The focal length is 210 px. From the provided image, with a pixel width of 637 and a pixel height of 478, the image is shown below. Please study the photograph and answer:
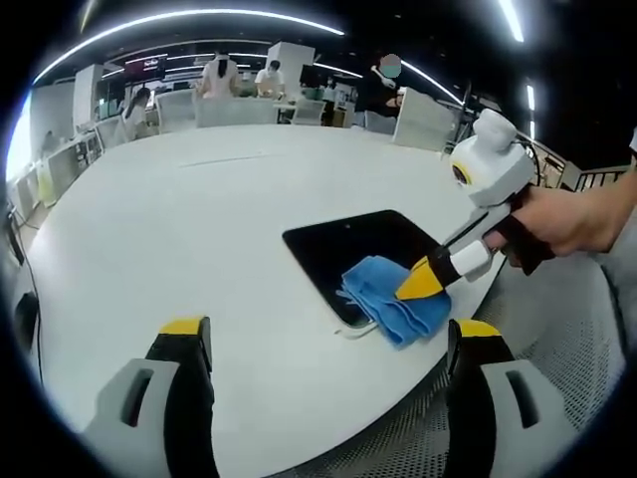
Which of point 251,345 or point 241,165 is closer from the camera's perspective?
point 251,345

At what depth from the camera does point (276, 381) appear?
0.14 m

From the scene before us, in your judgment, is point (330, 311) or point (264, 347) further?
point (330, 311)

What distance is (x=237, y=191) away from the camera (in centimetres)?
37.8

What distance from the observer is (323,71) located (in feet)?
9.94

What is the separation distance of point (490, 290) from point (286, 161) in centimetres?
57.8

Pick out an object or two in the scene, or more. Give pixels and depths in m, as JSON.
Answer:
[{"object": "cloth", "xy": [393, 298], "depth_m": 0.200}, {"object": "white worktop", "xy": [199, 229], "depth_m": 0.271}]

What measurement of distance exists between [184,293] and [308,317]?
0.452ft

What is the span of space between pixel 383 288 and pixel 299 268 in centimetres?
10.1

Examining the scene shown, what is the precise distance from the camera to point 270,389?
135mm

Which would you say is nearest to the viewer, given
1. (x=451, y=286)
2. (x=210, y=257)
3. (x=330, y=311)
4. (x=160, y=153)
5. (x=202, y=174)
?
(x=330, y=311)

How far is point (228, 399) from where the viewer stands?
0.12m

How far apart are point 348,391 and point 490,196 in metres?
0.20

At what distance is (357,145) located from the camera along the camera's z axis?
927mm

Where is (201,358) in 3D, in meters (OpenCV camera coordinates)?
(-0.056, 0.051, 0.070)

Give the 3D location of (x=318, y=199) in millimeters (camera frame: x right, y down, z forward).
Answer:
(-22, -81, 393)

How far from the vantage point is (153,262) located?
20.3 centimetres

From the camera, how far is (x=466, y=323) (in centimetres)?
8.9
